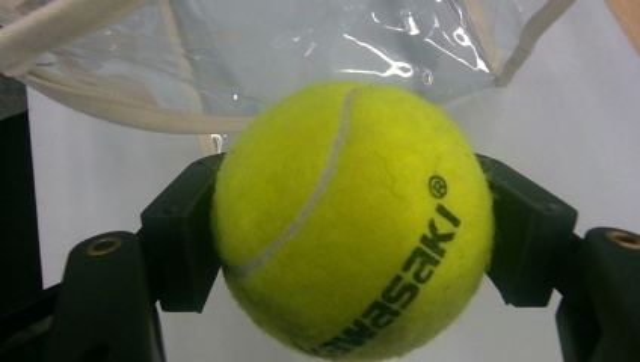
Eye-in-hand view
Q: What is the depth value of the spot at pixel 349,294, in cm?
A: Looks like 6.2 centimetres.
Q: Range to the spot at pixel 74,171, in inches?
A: 10.1 inches or so.
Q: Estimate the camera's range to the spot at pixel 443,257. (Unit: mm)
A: Looks like 63 millimetres.
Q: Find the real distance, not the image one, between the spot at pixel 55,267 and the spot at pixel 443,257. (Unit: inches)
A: approx 11.2 inches
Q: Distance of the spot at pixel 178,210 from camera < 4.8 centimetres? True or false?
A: False.
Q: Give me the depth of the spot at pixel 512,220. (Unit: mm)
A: About 80 millimetres.
